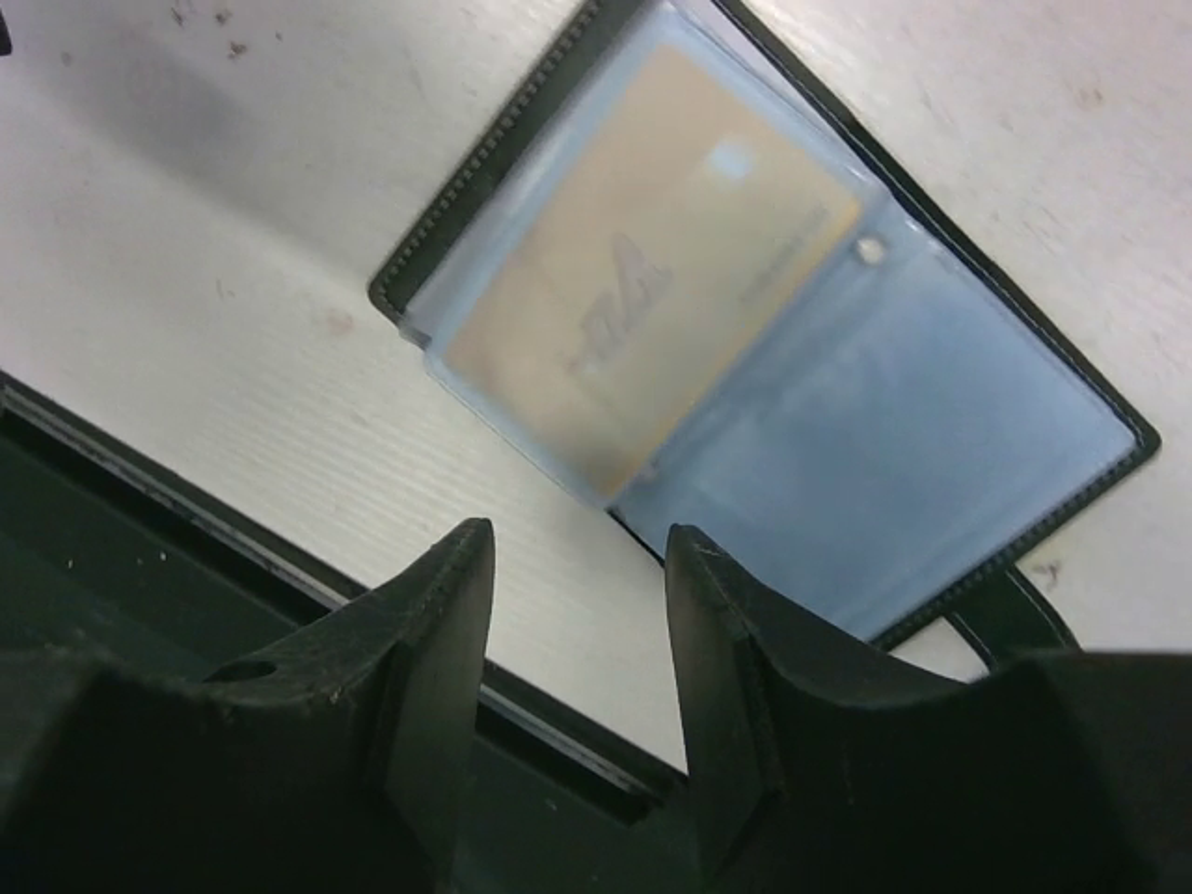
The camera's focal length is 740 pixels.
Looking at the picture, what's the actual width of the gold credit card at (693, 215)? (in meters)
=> Maybe 0.05 meters.
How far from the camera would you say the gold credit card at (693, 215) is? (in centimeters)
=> 16 centimeters.
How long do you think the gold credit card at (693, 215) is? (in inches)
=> That's around 3 inches.
